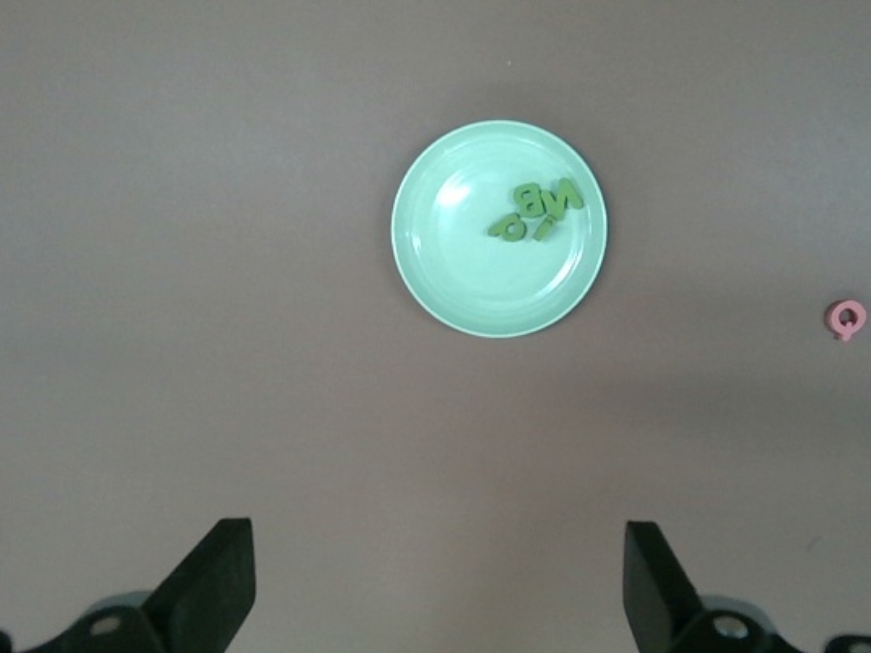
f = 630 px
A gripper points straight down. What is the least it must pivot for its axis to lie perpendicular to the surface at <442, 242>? 8 deg
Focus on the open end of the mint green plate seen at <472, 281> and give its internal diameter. 18.6 cm
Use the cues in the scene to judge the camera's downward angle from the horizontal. 78 deg
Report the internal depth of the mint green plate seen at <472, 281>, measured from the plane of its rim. 1.8 cm
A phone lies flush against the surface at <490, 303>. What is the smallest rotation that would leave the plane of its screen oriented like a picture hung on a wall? 71 deg
